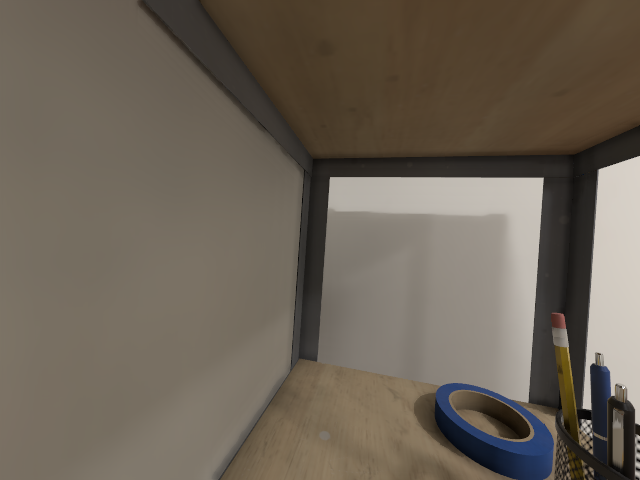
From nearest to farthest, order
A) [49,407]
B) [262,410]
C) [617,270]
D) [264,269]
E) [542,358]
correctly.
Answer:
[49,407] < [264,269] < [262,410] < [542,358] < [617,270]

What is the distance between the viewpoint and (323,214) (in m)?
0.419

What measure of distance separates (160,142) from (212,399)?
0.205 meters

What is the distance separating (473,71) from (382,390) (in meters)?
0.396

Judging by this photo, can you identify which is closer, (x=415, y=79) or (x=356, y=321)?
(x=415, y=79)

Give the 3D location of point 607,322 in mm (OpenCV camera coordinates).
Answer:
(590, 169, 474)

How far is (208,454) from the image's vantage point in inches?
7.81

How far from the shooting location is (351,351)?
1.946 feet

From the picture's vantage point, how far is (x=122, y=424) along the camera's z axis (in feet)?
0.412

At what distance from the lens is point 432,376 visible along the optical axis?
0.548 meters

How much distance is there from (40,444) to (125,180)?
117 mm

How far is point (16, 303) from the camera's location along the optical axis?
85 millimetres

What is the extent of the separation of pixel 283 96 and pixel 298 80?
0.104ft

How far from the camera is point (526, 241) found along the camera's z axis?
50.9 centimetres

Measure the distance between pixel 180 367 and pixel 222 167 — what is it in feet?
0.503

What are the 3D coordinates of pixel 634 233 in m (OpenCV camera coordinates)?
(0.635, -0.013, 0.466)

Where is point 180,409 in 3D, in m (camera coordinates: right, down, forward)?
(-0.100, 0.121, 0.165)

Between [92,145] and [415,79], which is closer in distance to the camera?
[92,145]

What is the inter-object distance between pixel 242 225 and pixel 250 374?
17.0 centimetres

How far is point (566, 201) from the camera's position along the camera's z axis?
1.100ft

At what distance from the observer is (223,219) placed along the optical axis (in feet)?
0.647

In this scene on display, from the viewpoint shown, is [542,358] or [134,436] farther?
[542,358]

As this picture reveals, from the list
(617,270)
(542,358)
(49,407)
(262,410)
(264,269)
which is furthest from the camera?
(617,270)
